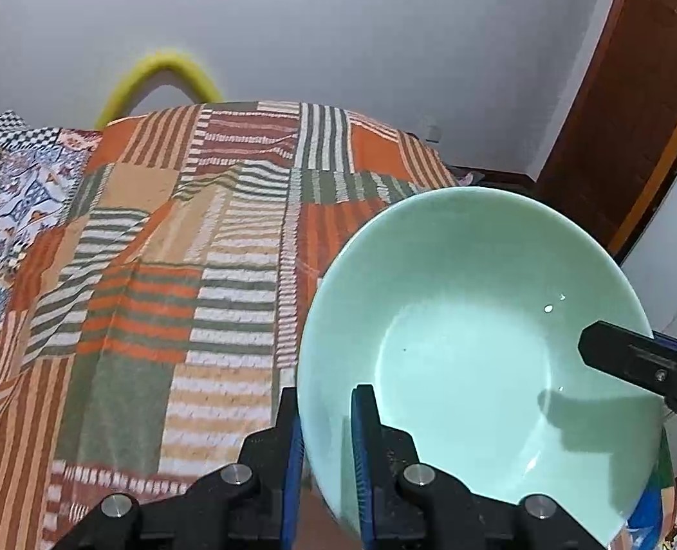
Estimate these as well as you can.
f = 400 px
* **closer to viewer the spot at (598, 90) vs the spot at (123, 48):** The spot at (123, 48).
* **closer to viewer the spot at (607, 317) vs the spot at (13, 387):** The spot at (607, 317).
* **closer to viewer the spot at (420, 1) vs the spot at (200, 435):** The spot at (200, 435).
* **the spot at (607, 317) ↔ the spot at (420, 1) distance:** 1646mm.
* **camera range to the spot at (9, 182):** 559mm.
